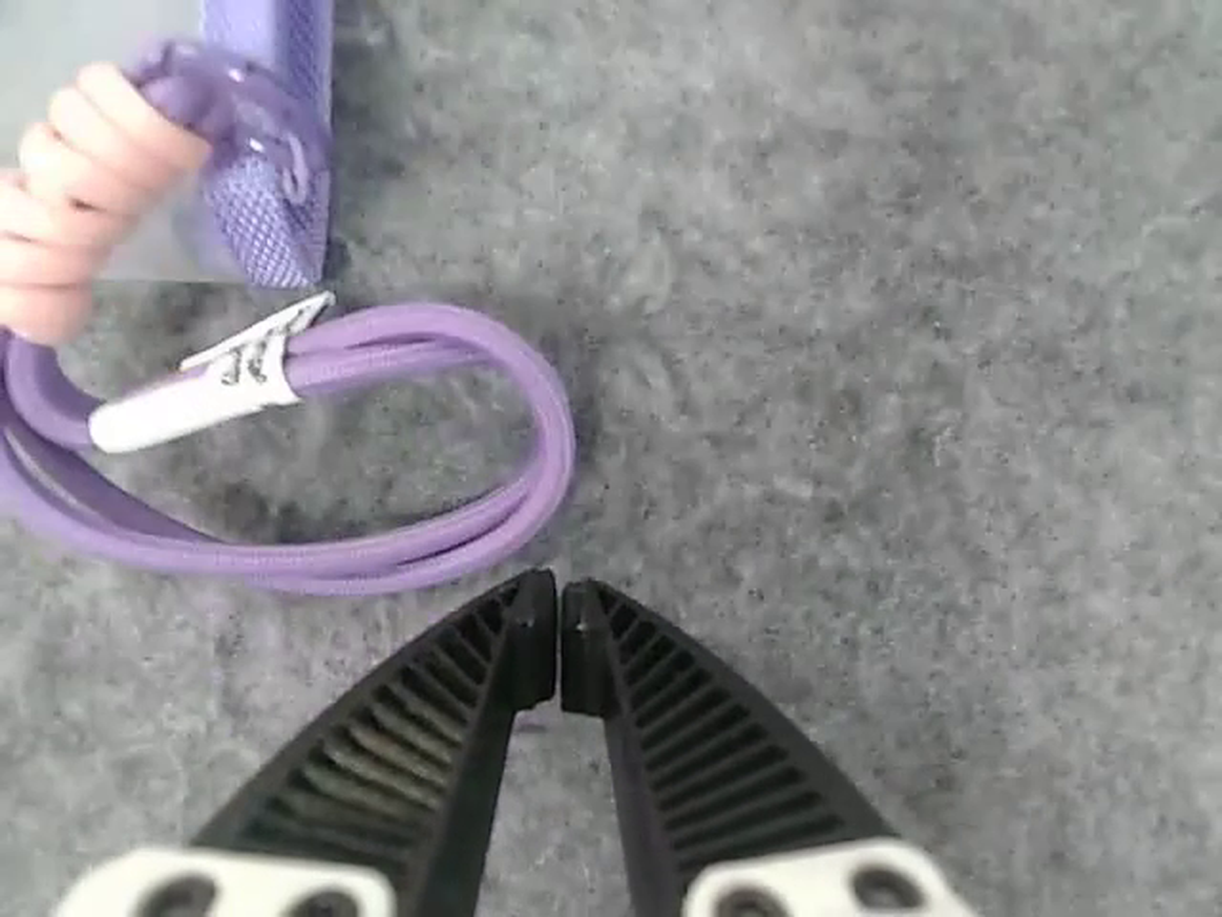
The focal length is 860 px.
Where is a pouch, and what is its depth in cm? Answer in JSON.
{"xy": [268, 180], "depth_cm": 12.1}
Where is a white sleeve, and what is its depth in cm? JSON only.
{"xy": [157, 415], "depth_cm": 11.9}
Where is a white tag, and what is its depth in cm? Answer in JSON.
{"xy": [243, 350], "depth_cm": 11.9}
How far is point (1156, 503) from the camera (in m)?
0.145
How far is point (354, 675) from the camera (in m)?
0.135
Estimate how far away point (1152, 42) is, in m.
0.158
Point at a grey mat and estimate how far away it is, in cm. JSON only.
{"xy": [879, 287], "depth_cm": 14.8}
